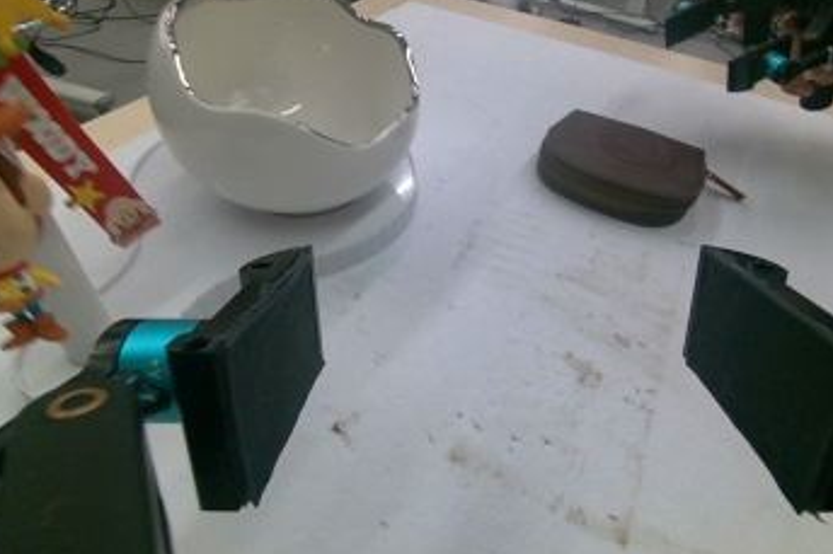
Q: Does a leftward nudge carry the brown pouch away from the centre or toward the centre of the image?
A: toward the centre
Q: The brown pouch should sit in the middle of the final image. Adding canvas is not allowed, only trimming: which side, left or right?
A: left
